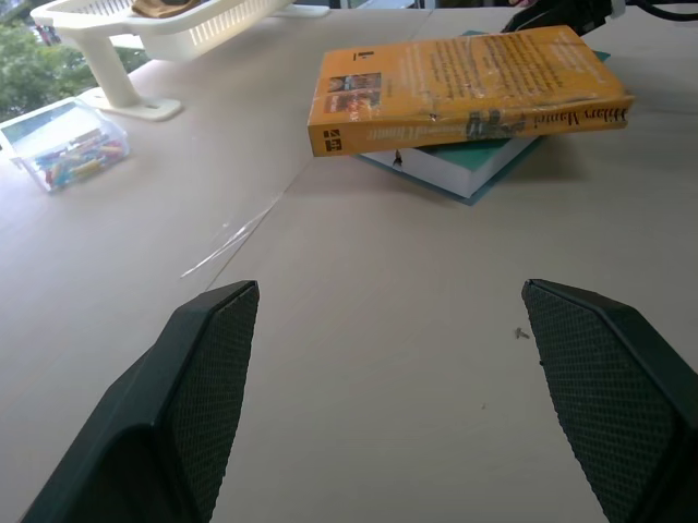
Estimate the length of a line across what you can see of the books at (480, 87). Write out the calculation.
Real size: about 22.3 cm
Edge pixels: (313, 103), (613, 75)
Size in the image = sqrt((613 - 313)^2 + (103 - 75)^2) = 301 px
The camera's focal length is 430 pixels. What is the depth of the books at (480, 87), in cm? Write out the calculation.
Depth = focal length * real size / size in the image = 430 * 22.3 / 301 = 31.9 cm
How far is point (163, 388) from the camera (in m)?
0.061
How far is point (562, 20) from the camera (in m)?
0.395
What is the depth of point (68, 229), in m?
0.357
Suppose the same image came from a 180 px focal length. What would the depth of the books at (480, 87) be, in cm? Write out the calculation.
Depth = focal length * real size / size in the image = 180 * 22.3 / 301 = 13.3 cm
